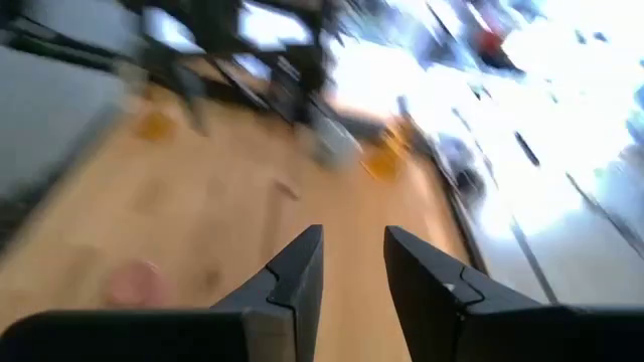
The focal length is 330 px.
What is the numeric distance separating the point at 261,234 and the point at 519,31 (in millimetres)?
2486

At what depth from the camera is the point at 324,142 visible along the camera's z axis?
0.482 meters

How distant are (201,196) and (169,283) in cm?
16.4

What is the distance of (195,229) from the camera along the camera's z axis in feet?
1.687

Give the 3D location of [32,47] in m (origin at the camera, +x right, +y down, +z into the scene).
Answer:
(-0.632, -0.286, 0.691)

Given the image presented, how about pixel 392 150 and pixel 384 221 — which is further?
pixel 392 150

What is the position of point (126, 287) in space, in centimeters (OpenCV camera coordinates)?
(-24.1, 12.5, 38.6)

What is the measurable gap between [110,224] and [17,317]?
145 millimetres

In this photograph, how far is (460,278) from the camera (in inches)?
2.70

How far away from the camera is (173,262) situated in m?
0.465

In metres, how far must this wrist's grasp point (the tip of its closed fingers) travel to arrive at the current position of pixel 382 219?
0.347

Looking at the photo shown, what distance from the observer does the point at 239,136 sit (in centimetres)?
70.6

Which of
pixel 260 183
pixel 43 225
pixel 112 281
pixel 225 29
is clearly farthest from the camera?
pixel 260 183

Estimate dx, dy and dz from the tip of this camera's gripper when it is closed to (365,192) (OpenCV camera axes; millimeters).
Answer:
(43, -3, 368)

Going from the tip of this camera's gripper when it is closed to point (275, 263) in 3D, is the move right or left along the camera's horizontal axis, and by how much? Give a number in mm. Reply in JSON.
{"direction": "left", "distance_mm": 23}

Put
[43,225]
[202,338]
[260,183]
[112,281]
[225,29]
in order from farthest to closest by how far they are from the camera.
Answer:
[260,183] → [43,225] → [112,281] → [225,29] → [202,338]

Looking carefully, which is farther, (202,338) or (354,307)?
(354,307)

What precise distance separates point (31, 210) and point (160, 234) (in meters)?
0.168

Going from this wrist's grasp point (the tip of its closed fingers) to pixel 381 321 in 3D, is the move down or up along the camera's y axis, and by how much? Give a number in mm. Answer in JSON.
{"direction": "down", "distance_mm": 127}

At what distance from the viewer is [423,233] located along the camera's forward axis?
1.486 ft

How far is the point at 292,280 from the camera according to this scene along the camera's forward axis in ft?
0.223

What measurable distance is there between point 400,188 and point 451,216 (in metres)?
0.275

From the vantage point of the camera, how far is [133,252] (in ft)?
1.503

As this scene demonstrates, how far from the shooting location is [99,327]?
0.034 meters

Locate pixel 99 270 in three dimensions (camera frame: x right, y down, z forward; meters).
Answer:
(-0.303, 0.118, 0.427)

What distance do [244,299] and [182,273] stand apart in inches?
17.94
